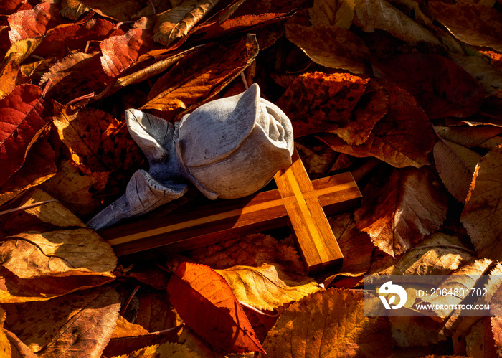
Of the red leaf at (x=433, y=84) and the stone rose sculpture at (x=205, y=154), the more distant from the viewpoint is the red leaf.
Relative to the camera, the brown dried leaf at (x=201, y=76) sits at a depth of 44.0 centimeters.
The yellow leaf at (x=267, y=285) is at a depth of 38.6 centimeters.
The surface at (x=219, y=48) appears at a camera distance of 45.8 centimeters.
Between the surface at (x=211, y=67) and the surface at (x=59, y=298), the one that comes first in depth is the surface at (x=59, y=298).
The direct distance between the yellow leaf at (x=267, y=285) and the stone rose sculpture at (x=205, y=154) works out to 10.0 centimeters.
The surface at (x=44, y=117) has a depth from the camera of 41.0 centimeters.
